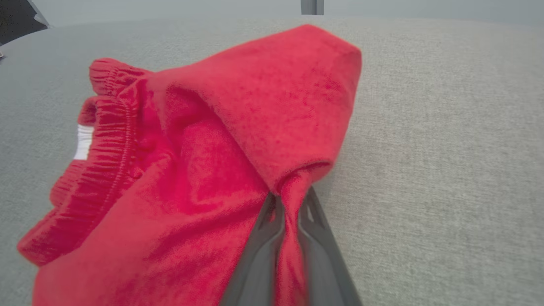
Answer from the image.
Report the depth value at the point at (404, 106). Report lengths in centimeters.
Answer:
Depth: 17 cm.
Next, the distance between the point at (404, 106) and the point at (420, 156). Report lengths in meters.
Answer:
~0.05 m
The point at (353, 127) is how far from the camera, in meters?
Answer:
Approximately 0.16 m.
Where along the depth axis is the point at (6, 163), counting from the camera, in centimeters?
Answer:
20 cm.
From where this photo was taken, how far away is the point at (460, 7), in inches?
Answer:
I'd say 19 in.
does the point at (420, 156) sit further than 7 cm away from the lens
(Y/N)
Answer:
Y.
